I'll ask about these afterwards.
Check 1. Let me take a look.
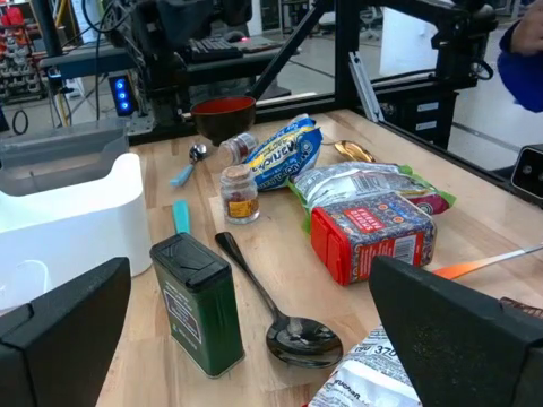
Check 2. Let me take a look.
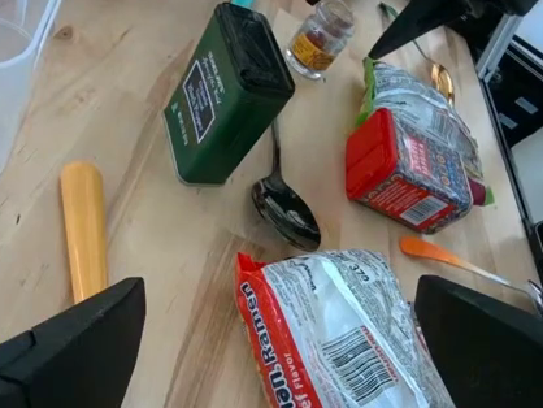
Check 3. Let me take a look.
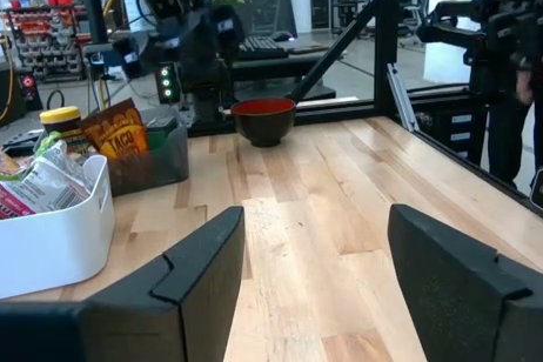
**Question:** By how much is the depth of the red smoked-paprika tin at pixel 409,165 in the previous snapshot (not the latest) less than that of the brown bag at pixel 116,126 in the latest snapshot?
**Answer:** 21.2 cm

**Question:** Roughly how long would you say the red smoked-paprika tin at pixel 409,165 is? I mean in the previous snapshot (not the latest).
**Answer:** approx. 10.2 cm

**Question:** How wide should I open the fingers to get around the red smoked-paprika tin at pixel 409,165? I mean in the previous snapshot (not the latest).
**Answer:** approx. 6.9 cm

